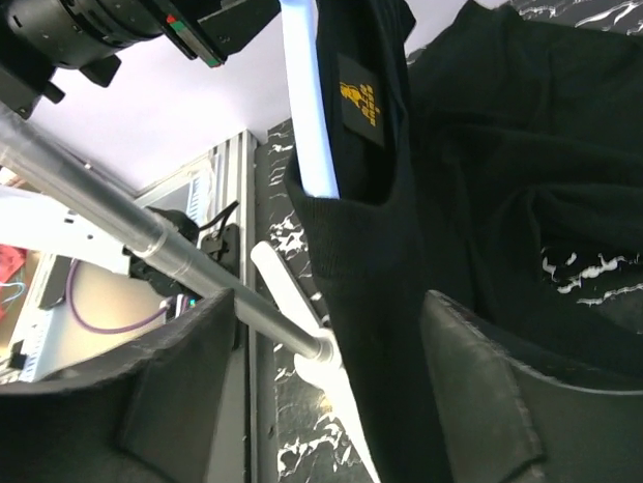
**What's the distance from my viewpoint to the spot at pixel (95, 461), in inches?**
2.6 in

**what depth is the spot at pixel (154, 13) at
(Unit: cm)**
18.9 cm

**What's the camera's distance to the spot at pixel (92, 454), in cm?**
6.4 cm

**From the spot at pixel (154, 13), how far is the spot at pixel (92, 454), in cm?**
19.2 cm

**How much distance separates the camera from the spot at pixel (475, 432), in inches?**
3.7 in

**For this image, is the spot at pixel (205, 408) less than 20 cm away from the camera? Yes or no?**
yes

